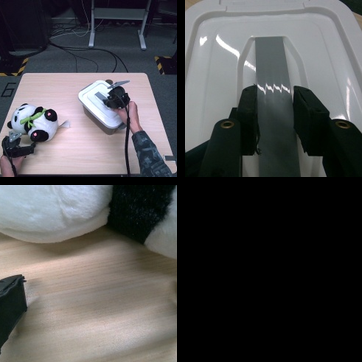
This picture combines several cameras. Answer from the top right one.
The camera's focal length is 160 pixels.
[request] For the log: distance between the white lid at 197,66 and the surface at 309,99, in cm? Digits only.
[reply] 13.8
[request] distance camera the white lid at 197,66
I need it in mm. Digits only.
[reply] 173
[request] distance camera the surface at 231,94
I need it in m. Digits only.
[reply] 0.162
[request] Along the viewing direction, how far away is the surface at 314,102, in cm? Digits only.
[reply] 8.6
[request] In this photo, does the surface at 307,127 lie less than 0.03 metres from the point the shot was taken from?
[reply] no
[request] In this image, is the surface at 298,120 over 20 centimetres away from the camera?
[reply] no
